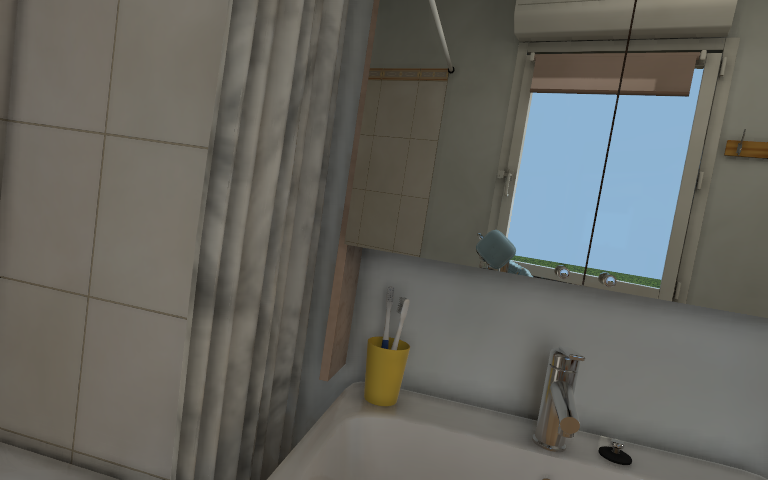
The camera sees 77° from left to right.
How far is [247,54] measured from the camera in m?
0.565

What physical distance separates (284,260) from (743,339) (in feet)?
2.454

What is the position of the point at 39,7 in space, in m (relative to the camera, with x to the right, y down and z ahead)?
(-0.739, -0.499, 1.033)

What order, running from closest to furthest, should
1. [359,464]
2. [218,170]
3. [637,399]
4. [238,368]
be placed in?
[218,170] → [238,368] → [359,464] → [637,399]

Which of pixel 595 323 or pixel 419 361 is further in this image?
pixel 419 361

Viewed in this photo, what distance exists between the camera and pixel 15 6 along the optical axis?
1.041 metres

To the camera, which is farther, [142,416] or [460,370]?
[142,416]

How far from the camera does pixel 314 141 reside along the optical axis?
2.736ft

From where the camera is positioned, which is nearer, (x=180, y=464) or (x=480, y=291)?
(x=180, y=464)

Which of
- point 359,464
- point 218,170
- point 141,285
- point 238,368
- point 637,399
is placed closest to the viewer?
point 218,170

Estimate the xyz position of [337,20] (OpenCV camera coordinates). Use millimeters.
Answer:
(-79, -374, 820)

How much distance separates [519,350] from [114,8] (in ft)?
3.448

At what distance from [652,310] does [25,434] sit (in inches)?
52.57

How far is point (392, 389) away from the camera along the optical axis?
2.635 ft

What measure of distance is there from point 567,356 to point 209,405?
0.492 metres

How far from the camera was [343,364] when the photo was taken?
90.7 centimetres

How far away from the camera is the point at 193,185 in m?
0.971

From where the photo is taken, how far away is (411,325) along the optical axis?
2.922 ft

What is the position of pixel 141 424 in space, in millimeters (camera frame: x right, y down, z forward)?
(-516, 393, 1024)

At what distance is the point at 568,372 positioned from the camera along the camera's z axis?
0.729 metres

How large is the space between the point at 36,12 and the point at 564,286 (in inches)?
48.00

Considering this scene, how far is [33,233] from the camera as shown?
41.86 inches

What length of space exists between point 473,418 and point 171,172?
29.51 inches
